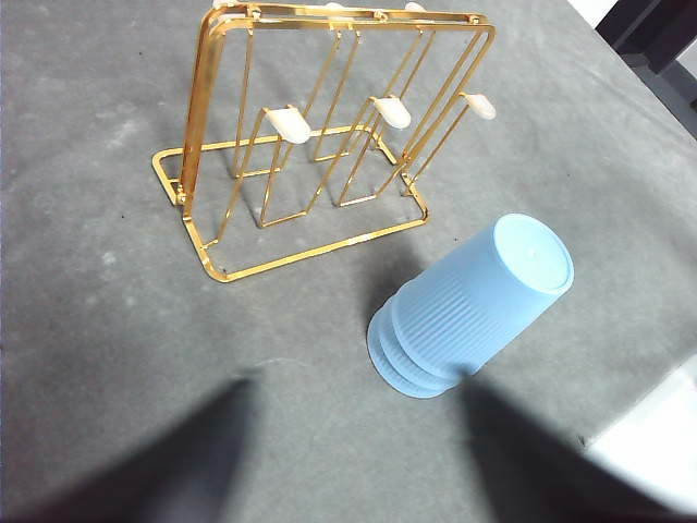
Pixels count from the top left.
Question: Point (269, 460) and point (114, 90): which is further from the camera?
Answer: Point (114, 90)

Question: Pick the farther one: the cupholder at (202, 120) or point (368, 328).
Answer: Point (368, 328)

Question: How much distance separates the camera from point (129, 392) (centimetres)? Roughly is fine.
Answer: Approx. 31 centimetres

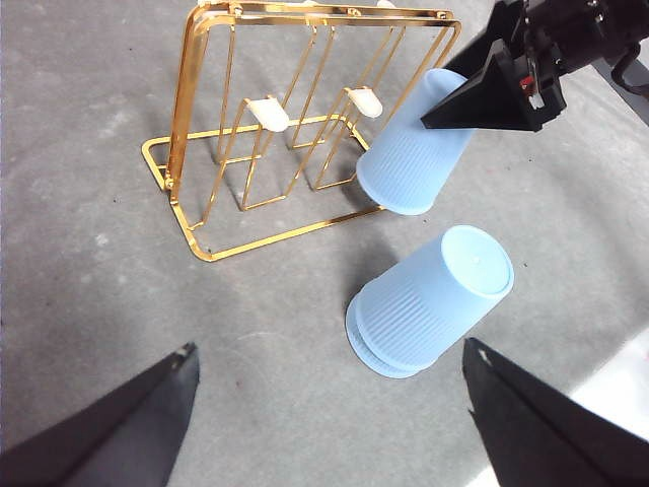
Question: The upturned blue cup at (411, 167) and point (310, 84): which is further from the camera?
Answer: Point (310, 84)

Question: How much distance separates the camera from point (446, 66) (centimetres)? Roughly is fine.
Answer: Approx. 39 centimetres

